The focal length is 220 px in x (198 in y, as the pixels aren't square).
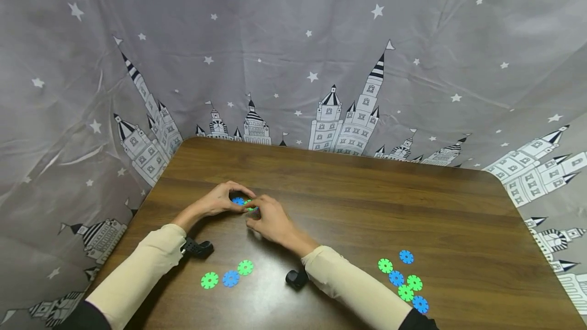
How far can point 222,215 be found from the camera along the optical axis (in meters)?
0.531

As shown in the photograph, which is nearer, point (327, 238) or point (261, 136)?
point (327, 238)

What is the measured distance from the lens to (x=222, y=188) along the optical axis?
1.637 feet

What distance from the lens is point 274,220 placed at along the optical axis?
424mm

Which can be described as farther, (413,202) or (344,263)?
(413,202)

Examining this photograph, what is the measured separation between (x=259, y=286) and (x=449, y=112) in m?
0.602

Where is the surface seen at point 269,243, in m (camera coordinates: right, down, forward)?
(-0.076, 0.197, 0.497)

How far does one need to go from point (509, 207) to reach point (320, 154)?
565 mm

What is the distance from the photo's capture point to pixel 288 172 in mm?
636

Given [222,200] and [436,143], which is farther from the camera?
[436,143]

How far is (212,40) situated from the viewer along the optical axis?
0.466 m

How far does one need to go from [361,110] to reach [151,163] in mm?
558

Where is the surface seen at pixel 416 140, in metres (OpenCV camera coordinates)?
(0.321, -0.077, 0.625)

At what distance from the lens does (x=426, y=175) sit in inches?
26.99

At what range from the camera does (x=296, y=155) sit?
68.8cm

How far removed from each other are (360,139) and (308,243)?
1.371ft

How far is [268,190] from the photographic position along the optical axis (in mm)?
589

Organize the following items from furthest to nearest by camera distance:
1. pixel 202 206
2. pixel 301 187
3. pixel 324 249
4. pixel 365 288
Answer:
pixel 301 187 → pixel 202 206 → pixel 324 249 → pixel 365 288

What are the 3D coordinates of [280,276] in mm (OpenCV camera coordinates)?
(-46, 259, 461)

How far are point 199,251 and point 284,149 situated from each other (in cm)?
38.9

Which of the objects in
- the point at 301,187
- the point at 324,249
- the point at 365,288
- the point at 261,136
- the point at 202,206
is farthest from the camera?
the point at 261,136

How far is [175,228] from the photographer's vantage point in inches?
16.07

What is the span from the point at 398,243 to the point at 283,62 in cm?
54.1
